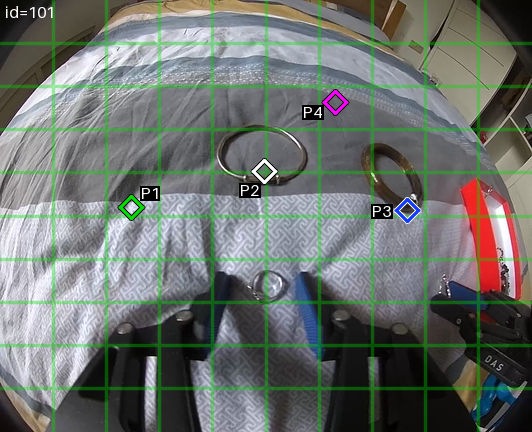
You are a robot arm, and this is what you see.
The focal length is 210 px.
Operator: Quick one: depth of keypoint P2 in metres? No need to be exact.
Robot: Keypoint P2 sits about 0.15 m away.
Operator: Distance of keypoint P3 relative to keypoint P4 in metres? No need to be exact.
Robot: Close to 0.15 m.
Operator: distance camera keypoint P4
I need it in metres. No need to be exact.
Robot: 0.21 m, roughly.
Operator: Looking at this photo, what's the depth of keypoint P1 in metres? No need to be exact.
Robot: Estimated at 0.12 m.
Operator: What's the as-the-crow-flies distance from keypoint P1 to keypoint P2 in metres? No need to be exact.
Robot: approx 0.10 m
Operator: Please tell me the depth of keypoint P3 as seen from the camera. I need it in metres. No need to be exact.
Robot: Around 0.15 m.
